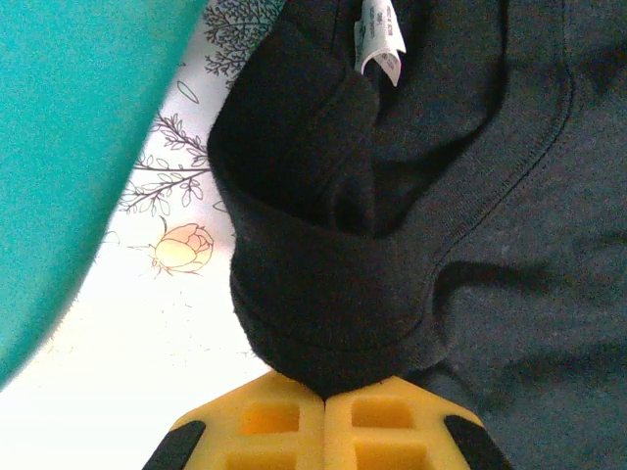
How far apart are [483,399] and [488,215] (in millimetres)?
77

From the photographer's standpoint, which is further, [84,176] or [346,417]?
[84,176]

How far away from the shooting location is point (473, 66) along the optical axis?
136mm

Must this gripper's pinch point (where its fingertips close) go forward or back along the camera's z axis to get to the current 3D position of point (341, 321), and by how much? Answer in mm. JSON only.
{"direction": "back", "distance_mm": 20}

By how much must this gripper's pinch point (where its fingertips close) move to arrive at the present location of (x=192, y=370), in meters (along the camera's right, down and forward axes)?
(-0.045, 0.013, 0.040)

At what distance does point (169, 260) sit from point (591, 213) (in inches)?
6.46

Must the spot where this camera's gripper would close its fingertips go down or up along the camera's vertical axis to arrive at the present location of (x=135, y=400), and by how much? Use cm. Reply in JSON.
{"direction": "down", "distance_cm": 2.3}

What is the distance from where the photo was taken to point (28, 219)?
0.388 feet

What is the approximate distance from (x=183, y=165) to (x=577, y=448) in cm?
19.8

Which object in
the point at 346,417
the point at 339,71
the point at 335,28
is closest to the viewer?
the point at 346,417

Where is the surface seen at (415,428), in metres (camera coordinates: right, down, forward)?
(0.016, 0.031, 0.061)

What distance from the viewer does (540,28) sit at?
138 mm

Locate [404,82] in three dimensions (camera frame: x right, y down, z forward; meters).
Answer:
(0.030, -0.053, 0.132)

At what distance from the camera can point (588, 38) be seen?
14.1 centimetres

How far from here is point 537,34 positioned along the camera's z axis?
0.455 feet

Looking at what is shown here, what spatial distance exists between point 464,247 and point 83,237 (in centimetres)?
13.4

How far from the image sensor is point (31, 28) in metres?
0.11

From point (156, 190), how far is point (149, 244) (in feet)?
0.06

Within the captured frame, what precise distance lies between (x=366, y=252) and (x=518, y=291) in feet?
0.36

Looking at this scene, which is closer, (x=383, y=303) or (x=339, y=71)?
(x=383, y=303)

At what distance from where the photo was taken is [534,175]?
14.2 centimetres

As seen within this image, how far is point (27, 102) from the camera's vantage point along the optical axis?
0.373 ft

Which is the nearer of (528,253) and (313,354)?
(313,354)

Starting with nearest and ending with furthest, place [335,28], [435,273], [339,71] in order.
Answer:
[339,71] → [335,28] → [435,273]

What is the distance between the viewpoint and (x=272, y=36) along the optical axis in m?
0.12

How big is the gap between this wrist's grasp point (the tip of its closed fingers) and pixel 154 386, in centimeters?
7.2

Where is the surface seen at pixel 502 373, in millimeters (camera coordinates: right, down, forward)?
(77, 57, 157)
